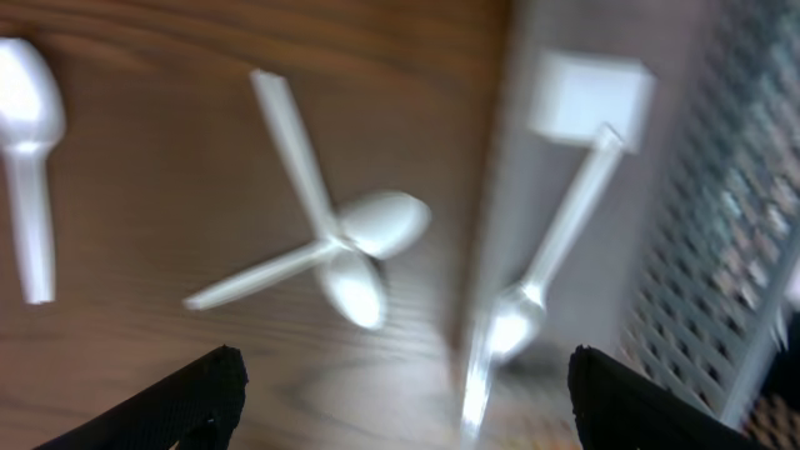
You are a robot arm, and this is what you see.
Q1. Determine the vertical component, in the gripper camera image, of the spoon at (x=31, y=111)'s offset from the gripper's pointing line. Answer in centimeters. No need to be exact.
A1. Up: 3 centimeters.

Q2. L/R offset to the white handle at (x=26, y=174) from the tips in centimeters? No need to be exact.
A2. Left: 24 centimeters.

Q3. Along the direction of approach, how far does the white handle at (x=26, y=174) lie ahead of the tips in centimeters? No need to be exact.
A3. 17 centimeters.

Q4. Estimate how far the spoon at (x=31, y=111) sits to the left or right of the gripper tips. Answer in centimeters. No need to be exact.
A4. Left: 21 centimeters.

Q5. Advance the TCP 30 centimeters along its approach direction: would it remain short of the spoon at (x=31, y=111)?
A5. Nope.

